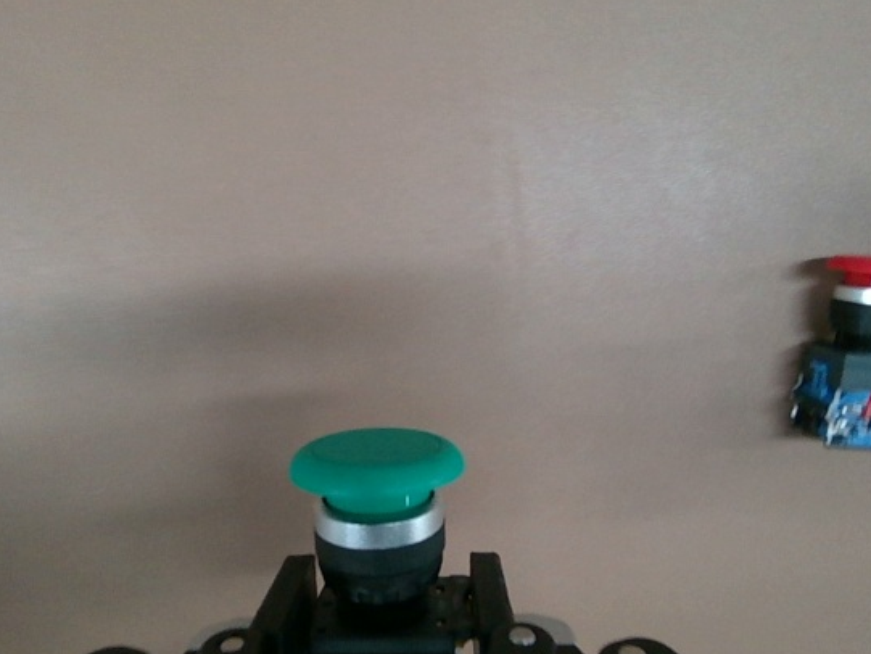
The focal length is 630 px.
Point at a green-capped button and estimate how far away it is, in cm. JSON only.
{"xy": [375, 474], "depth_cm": 13.1}
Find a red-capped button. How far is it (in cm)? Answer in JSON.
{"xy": [863, 269], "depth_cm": 23.9}
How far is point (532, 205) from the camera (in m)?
0.26
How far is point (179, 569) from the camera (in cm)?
28.9
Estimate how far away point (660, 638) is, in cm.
29.5
